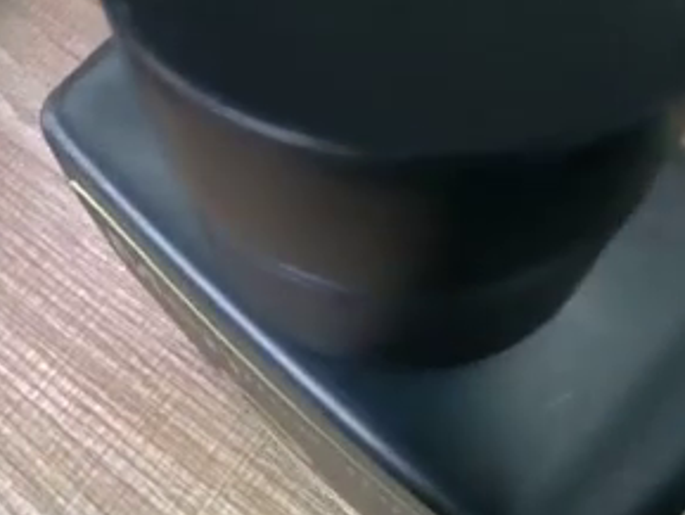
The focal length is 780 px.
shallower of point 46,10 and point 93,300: Point 93,300
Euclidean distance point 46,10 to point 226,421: 11.7 cm
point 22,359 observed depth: 15.6 cm
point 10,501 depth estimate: 14.6 cm
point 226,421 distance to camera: 15.3 cm
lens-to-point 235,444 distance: 15.1 cm
